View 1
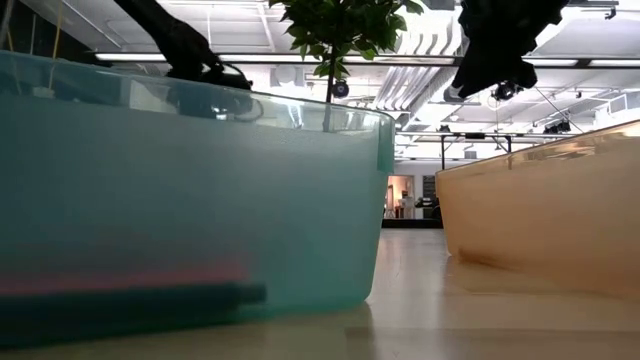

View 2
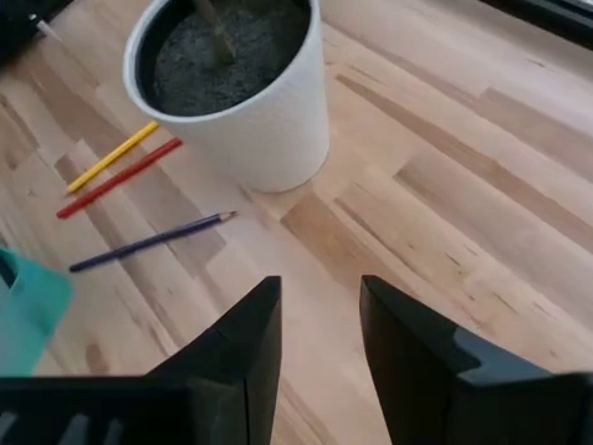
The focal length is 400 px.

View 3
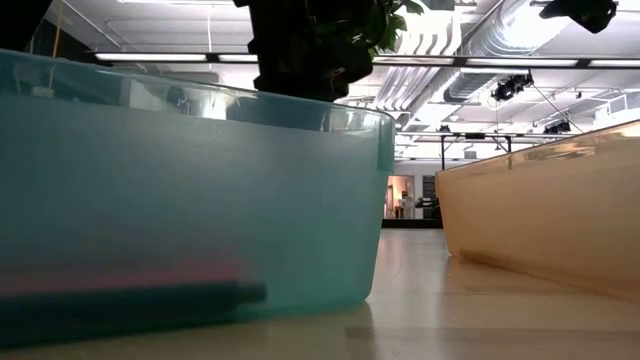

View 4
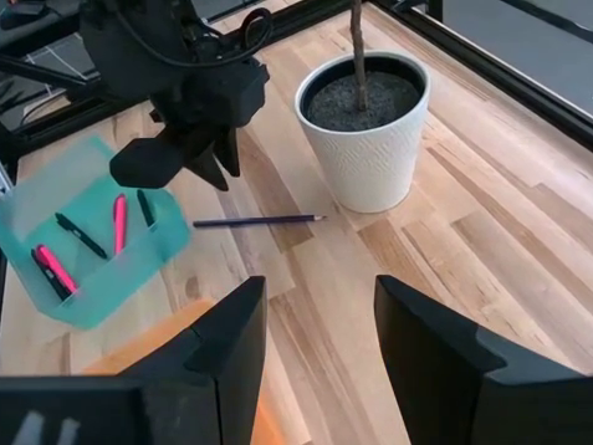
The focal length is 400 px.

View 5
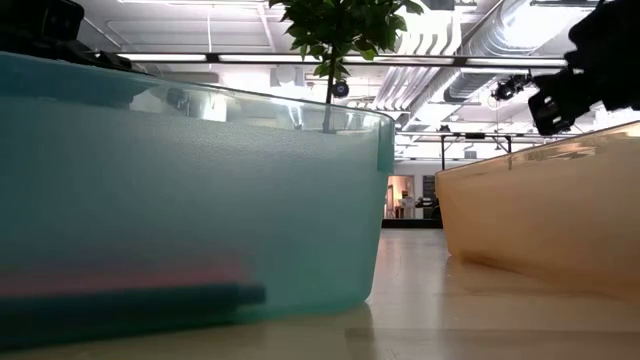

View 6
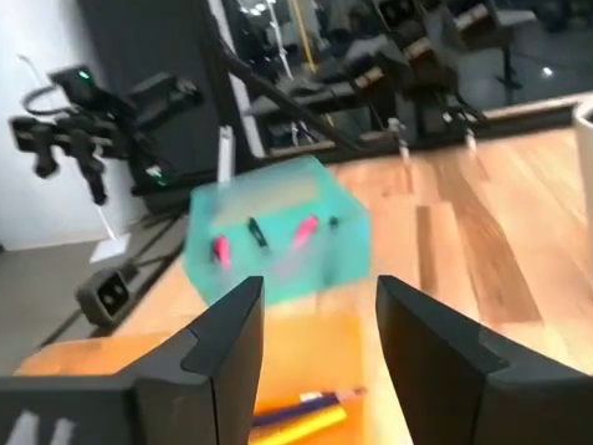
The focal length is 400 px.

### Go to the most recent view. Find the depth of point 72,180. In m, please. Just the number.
3.186

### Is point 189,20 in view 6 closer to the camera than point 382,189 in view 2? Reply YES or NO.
NO

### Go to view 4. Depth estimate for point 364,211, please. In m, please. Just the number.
0.474

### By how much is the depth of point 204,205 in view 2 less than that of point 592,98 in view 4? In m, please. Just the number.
1.324

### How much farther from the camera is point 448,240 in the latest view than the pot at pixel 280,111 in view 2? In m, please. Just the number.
0.199

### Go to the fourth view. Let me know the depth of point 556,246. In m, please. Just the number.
0.401

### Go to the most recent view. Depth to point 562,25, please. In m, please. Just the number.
3.112

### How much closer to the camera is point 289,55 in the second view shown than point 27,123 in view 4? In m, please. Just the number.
0.512

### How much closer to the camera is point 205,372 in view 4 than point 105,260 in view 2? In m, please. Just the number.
0.321

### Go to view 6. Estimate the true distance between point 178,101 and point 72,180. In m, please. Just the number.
2.677

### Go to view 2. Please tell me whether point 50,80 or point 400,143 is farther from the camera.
point 50,80

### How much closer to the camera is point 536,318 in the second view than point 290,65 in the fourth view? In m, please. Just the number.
0.438

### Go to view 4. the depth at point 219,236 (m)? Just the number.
0.506

